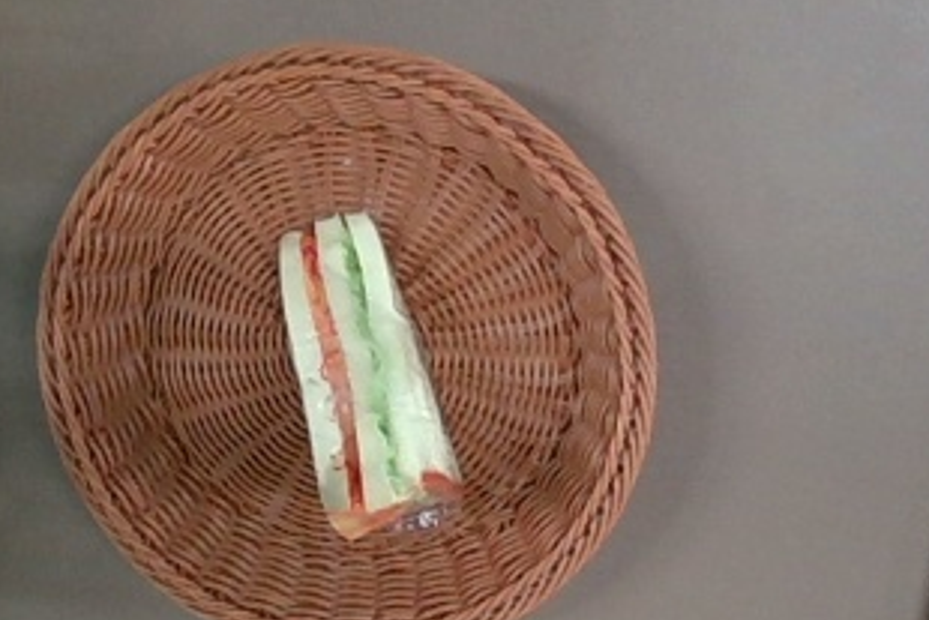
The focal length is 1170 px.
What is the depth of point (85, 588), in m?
0.635
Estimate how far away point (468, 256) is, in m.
0.563
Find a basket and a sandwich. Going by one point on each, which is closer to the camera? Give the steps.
Basket: pixel (166, 459), depth ≈ 59.6 cm
Sandwich: pixel (364, 378), depth ≈ 50.0 cm
Depths: 50.0 < 59.6
Answer: sandwich
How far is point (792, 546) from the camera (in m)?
0.589
